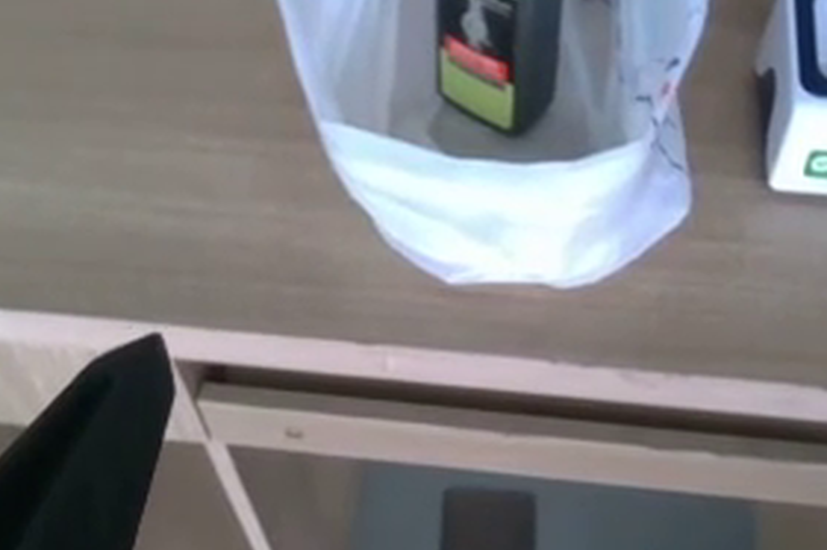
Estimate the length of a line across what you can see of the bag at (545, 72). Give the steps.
True size ~ 17.9 cm
Endpoints: (295, 72), (687, 72)
Size in the image = 687 - 295 = 392 px
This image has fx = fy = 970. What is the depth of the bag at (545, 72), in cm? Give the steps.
Distance = focal length * true size / size in the image = 970 * 17.9 / 392 = 44.3 cm
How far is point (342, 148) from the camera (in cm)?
42.9
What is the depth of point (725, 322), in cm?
47.2
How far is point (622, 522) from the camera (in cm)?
118.9
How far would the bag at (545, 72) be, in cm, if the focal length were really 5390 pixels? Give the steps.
Distance = focal length * true size / size in the image = 5390 * 17.9 / 392 = 246.1 cm
